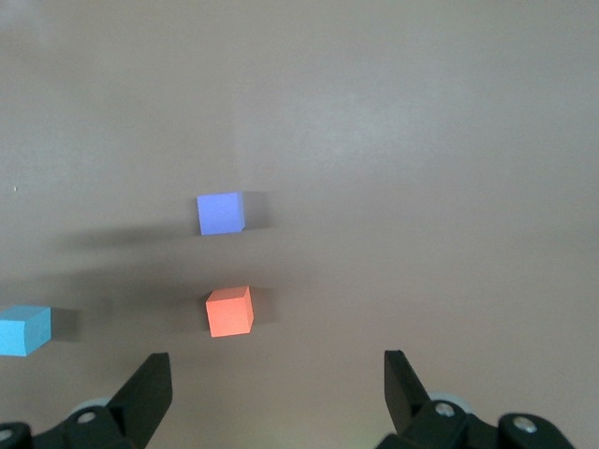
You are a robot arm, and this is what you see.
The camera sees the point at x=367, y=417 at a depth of 26 in.
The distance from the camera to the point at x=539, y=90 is 23 in.
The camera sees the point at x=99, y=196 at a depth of 24 in.
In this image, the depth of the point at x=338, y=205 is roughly 24 in.
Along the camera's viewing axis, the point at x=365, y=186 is 24 in out.
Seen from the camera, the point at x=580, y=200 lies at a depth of 24 in.
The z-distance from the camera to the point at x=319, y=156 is 23 in.
